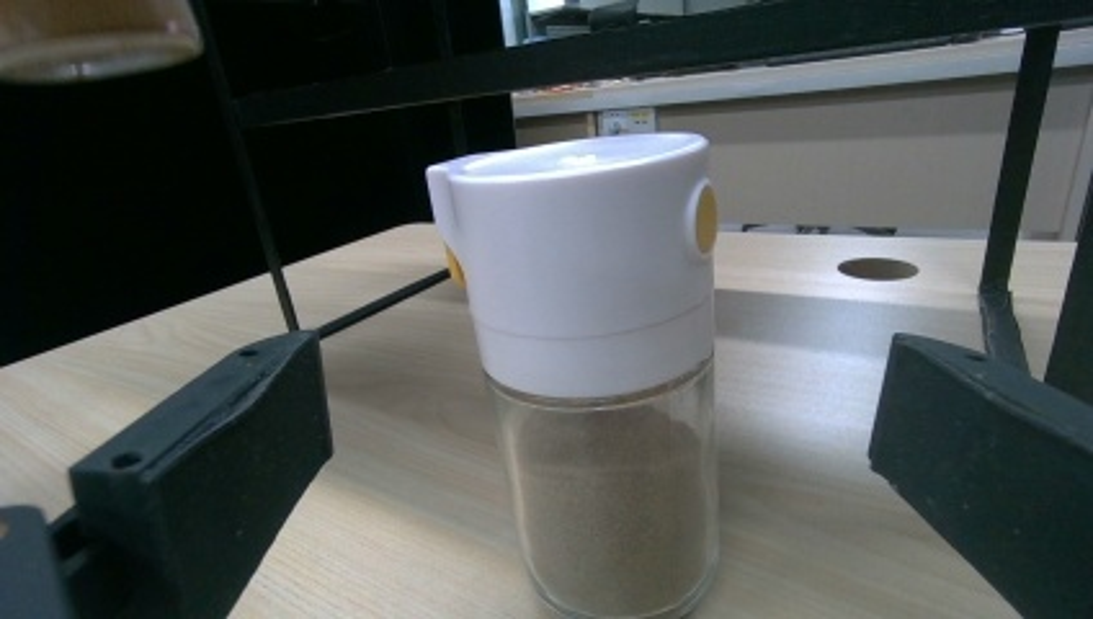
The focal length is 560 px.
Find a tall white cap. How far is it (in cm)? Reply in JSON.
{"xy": [578, 220], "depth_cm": 11.0}
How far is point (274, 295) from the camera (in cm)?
51.3
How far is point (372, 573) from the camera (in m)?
0.194
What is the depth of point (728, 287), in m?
0.402
